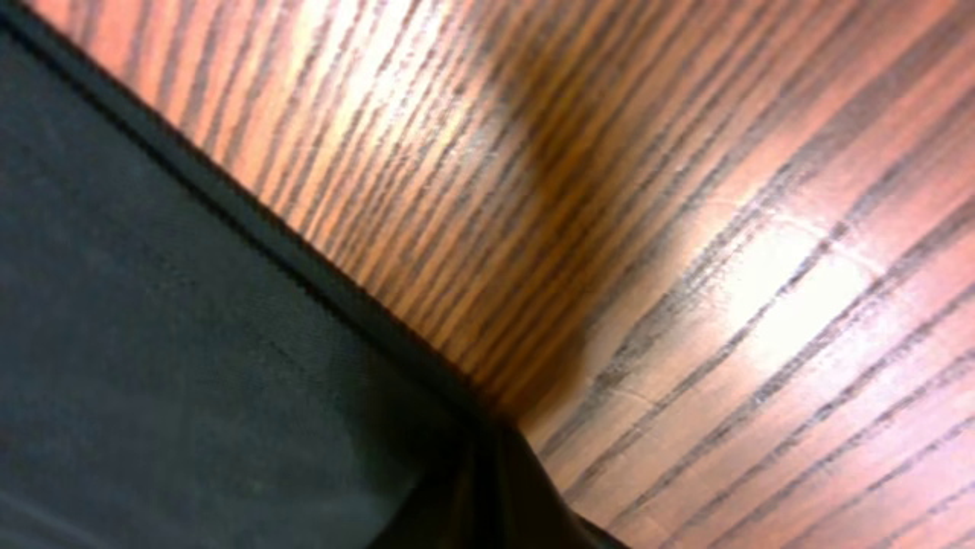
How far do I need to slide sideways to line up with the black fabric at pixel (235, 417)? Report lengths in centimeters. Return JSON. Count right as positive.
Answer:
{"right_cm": -5.0}
